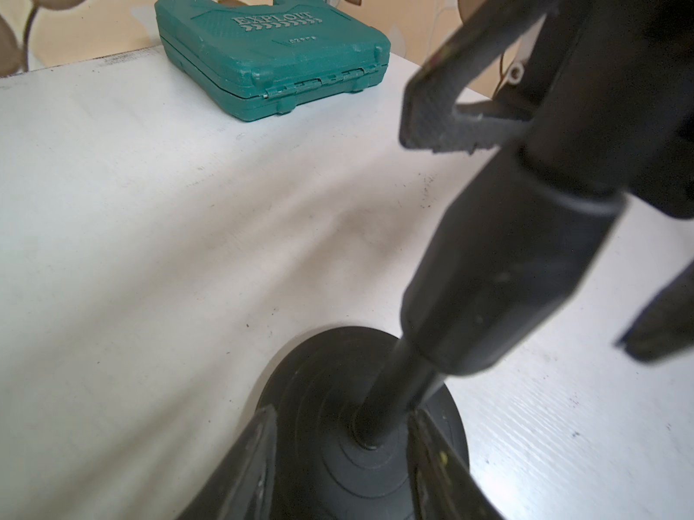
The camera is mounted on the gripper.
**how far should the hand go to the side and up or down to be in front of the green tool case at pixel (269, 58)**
73mm to the left, 126mm up

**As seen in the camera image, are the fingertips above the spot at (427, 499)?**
yes

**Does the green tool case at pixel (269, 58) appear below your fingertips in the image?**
no

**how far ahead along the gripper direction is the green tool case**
286mm

